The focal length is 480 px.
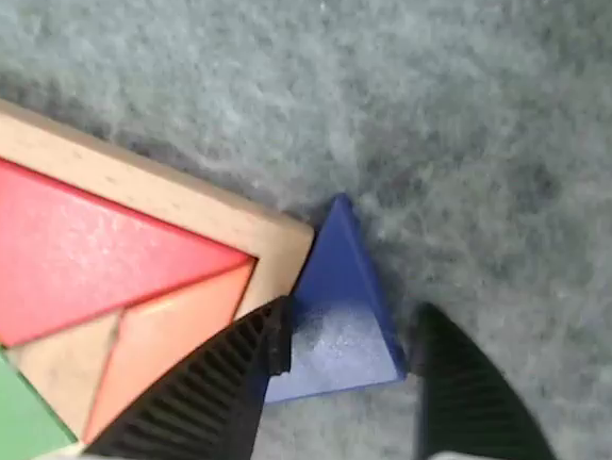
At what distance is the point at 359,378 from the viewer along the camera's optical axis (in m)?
0.12

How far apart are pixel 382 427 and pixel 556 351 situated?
2.07 inches

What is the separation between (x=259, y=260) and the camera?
0.12m

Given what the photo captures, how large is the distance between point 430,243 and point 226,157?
0.173 feet

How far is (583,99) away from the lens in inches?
4.03

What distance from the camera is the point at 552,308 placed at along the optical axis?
12.2 centimetres

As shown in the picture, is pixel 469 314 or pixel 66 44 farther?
pixel 469 314

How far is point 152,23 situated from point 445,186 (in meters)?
0.07

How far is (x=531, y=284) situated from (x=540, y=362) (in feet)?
0.08

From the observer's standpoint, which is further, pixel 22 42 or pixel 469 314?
pixel 469 314

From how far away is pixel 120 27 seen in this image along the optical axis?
10.1 cm

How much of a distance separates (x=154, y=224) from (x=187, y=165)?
16mm

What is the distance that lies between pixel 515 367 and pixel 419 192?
5.8cm

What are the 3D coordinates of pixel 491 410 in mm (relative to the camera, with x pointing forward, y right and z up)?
(88, 34, -33)

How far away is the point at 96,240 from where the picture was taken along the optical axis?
115 millimetres

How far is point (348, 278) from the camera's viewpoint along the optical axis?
113 mm

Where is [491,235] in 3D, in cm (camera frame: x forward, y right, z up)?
(11.6, 4.4, -0.1)

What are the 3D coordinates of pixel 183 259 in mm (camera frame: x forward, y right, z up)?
(116, -29, -7)

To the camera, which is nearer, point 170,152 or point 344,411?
point 170,152

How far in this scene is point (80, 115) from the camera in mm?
108

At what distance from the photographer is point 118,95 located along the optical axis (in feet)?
0.35
